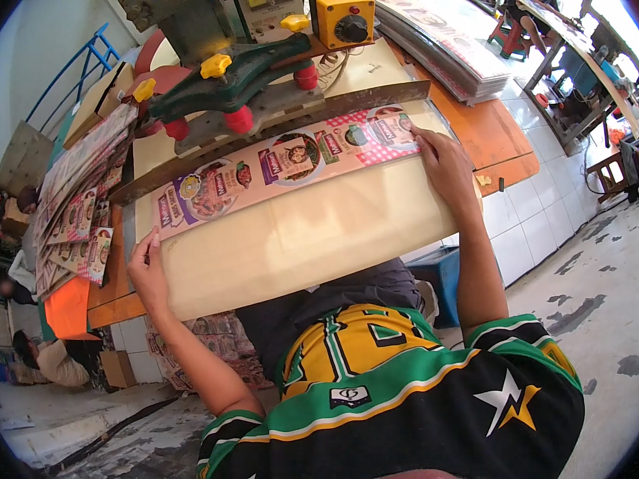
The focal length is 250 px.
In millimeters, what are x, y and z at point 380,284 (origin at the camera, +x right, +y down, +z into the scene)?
(126, 95, 497)

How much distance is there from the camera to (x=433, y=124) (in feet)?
1.360

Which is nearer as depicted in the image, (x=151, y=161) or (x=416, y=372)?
(x=416, y=372)

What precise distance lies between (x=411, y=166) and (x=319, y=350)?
34.8cm

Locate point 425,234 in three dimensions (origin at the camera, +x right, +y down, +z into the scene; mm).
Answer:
(179, -8, 390)

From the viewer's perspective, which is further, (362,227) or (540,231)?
(540,231)

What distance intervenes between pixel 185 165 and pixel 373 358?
462mm

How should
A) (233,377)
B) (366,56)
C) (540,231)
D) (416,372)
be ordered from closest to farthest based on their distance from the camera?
(416,372), (233,377), (366,56), (540,231)

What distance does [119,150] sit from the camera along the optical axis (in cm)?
39.4

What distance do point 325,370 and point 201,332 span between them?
2.769 feet

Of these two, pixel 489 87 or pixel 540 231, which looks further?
pixel 540 231

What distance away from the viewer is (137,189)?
409 mm

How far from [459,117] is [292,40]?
38.2 cm

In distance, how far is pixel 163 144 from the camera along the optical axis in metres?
0.458

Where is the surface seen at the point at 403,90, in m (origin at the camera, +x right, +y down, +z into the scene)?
(0.167, -0.294, 0.401)

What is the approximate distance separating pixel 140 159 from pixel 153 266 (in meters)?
0.293

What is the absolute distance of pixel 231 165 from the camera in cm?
42.3

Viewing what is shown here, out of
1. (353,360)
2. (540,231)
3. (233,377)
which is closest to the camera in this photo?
(353,360)

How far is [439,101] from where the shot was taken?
0.429 metres

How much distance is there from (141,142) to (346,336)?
2.030 feet

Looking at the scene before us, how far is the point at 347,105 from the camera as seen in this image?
40.8cm

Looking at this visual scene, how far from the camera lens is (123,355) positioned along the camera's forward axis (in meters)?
1.191

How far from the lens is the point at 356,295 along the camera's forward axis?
1.596ft
